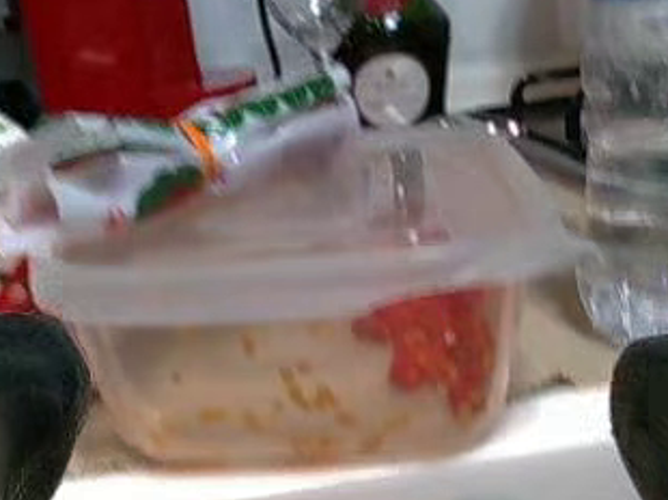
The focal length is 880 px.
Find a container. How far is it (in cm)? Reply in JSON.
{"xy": [319, 315], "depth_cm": 18.7}
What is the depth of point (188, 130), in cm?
25.6
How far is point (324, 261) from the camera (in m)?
0.185
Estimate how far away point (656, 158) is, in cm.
24.7
